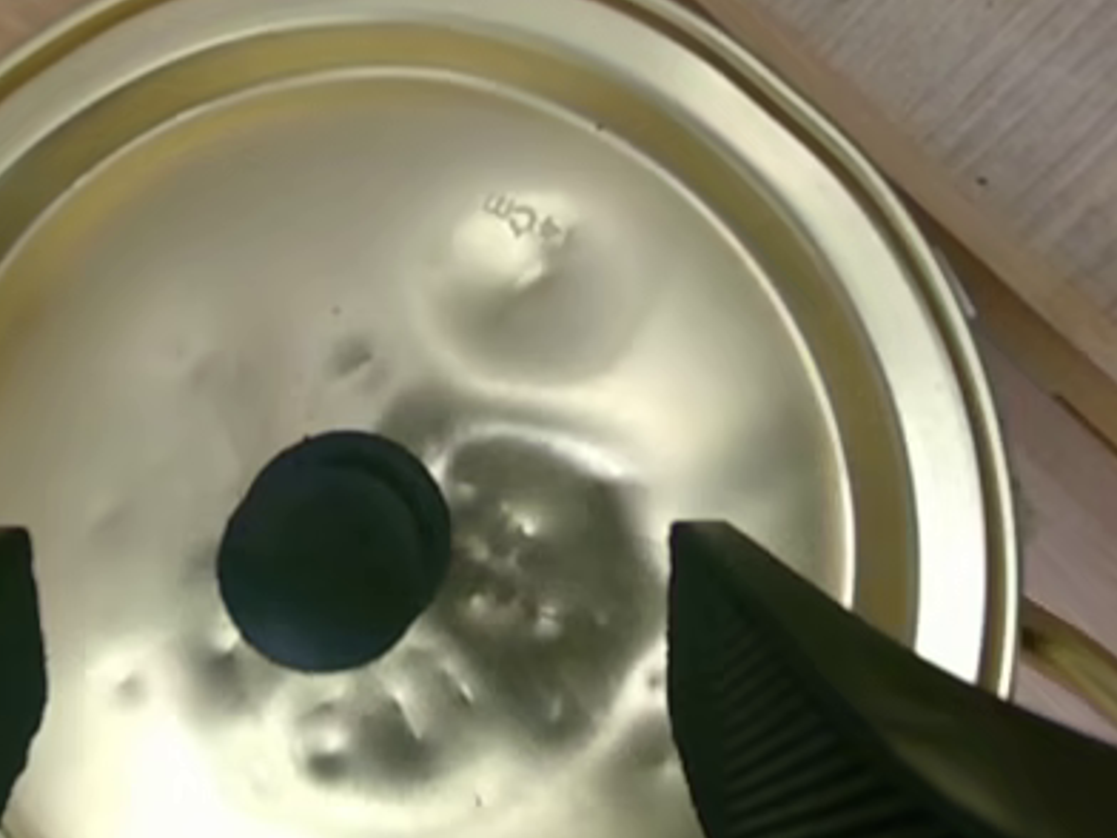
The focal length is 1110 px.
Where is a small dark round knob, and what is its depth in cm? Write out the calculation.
Pixel: (331, 554)
Edges: (251, 482), (413, 617)
Size in the image = √((413 - 251)² + (617 - 482)²) = 211 px
Physical size ≈ 2.4 cm
Depth = focal length × physical size / size in the image = 1110 × 2.4 / 211 = 12.6 cm
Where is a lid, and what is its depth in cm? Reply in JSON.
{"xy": [434, 192], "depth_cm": 15.7}
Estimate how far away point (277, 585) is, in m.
0.121
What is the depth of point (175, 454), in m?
0.151
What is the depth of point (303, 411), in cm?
15.0
